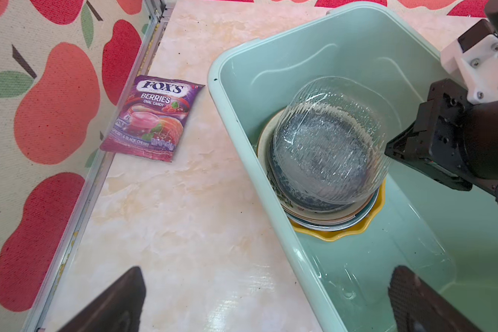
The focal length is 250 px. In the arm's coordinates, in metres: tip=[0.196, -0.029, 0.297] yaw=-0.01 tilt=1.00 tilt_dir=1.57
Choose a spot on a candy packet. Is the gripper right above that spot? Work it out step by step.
Candy packet: pixel (147, 131)
Where the gripper would land: (267, 289)
Offset right in the image ≈ -0.199 m
Offset up in the image ≈ 0.215 m
Image right, in the arm's axes = (cos(yaw), sin(yaw)) = (cos(-0.01), sin(-0.01)) = (1.000, -0.010)
Image up, in the arm's axes = (-sin(yaw), cos(yaw)) = (0.010, 1.000)
Move = offset right × image right + offset up × image up = -0.199 × (1.000, -0.010) + 0.215 × (0.010, 1.000) = (-0.197, 0.217) m
Target = tip + move = (0.196, -0.029) + (-0.197, 0.217) = (-0.001, 0.188) m
Distance to move = √((-0.197)² + 0.217²) = 0.293 m
Lined up (within 0.02 m)? 0.293 ≥ 0.02, so no
